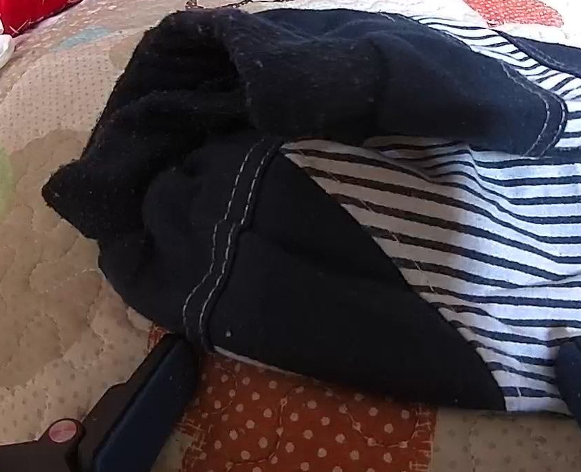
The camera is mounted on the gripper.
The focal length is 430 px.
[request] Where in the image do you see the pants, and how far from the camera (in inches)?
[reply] (x=519, y=232), 4.4 inches
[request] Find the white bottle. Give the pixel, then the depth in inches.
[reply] There isn't a white bottle in this view.
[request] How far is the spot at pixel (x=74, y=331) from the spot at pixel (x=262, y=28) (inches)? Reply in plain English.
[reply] Close to 4.1 inches.
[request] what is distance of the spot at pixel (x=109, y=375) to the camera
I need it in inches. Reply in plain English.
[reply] I'd estimate 4.3 inches.
